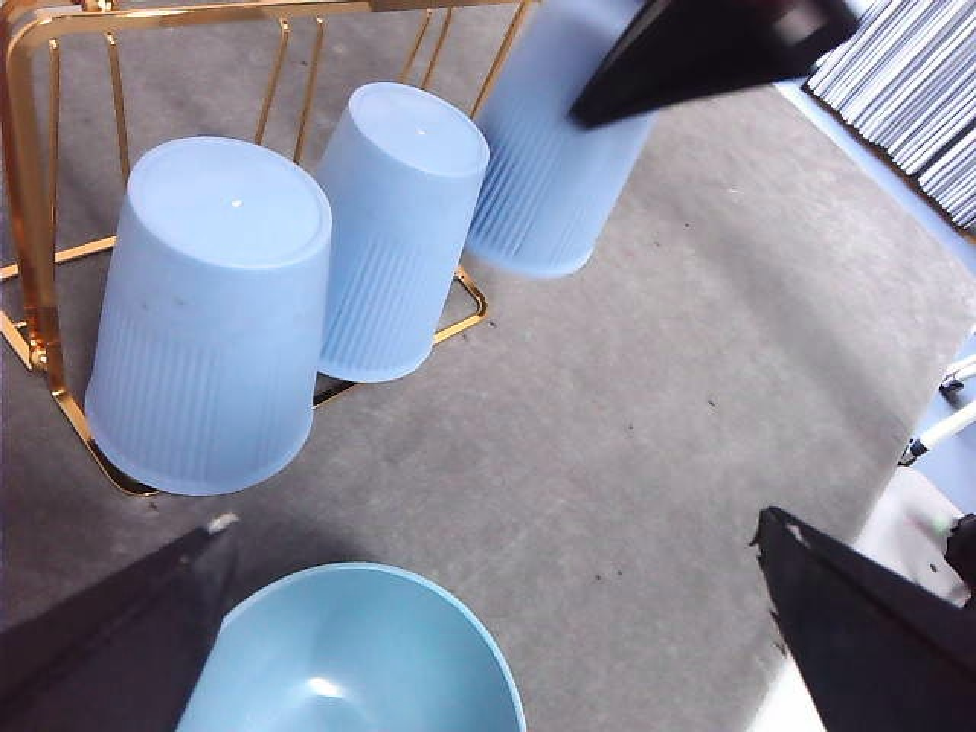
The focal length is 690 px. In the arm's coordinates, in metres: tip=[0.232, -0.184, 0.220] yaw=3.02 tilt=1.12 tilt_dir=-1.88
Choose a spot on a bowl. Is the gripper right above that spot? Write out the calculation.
Bowl: at (359, 656)
Spot straight below the gripper: below the image
Gap right in the image ≈ 0.008 m
Gap up in the image ≈ 0.038 m
Image right, in the arm's axes = (cos(yaw), sin(yaw)) = (cos(3.02), sin(3.02)) = (-0.993, 0.121)
Image up, in the arm's axes = (-sin(yaw), cos(yaw)) = (-0.121, -0.993)
Move = gap right · image right + gap up · image up = 0.008 · (-0.993, 0.121) + 0.038 · (-0.121, -0.993) = (-0.013, -0.037) m
Goal = tip + move = (0.232, -0.184) + (-0.013, -0.037) = (0.219, -0.221) m
Distance to move = √((-0.013)² + (-0.037)²) = 0.039 m
Lined up (within 0.02 m)? 0.039 ≥ 0.02, so no
